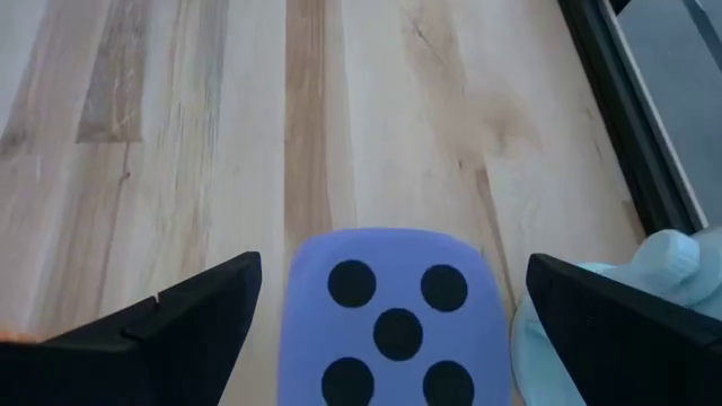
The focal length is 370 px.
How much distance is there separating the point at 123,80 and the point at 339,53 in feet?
0.497

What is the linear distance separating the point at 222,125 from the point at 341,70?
0.093 meters

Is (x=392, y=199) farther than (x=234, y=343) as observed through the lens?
Yes

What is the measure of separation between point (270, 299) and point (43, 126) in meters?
0.188

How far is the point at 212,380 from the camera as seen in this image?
8.0 centimetres

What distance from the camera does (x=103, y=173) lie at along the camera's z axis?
225 millimetres

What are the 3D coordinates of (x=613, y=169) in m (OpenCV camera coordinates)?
(0.172, -0.024, 0.249)

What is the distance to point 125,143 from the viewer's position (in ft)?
0.764

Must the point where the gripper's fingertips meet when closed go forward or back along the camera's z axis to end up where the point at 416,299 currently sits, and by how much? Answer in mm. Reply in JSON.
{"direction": "forward", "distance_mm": 19}

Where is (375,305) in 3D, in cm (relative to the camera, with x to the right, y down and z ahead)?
(0.4, 3.5, 12.7)

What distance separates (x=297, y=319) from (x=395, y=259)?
0.040 meters

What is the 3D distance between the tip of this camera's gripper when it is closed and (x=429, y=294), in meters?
0.028

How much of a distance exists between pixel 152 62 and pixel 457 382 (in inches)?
10.91

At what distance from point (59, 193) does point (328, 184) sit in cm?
16.2

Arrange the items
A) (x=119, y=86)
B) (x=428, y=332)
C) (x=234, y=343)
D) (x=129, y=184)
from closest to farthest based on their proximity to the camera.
(x=234, y=343)
(x=428, y=332)
(x=129, y=184)
(x=119, y=86)

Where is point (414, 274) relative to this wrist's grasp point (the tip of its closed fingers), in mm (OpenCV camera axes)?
(8, 7, 23)

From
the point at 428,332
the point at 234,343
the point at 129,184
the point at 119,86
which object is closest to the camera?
the point at 234,343

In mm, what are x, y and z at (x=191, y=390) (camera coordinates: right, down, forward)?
(-34, 37, 72)

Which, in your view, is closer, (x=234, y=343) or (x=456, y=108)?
(x=234, y=343)

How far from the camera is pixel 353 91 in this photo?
0.259m

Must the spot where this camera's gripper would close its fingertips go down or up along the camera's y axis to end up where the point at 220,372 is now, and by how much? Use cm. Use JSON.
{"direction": "down", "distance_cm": 2.0}

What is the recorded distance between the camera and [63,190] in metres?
0.219

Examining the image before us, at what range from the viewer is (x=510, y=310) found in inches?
8.24

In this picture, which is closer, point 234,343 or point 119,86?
point 234,343

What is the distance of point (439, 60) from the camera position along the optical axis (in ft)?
0.903

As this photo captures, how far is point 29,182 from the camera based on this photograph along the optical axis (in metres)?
0.219

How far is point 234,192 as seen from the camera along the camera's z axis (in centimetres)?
22.6
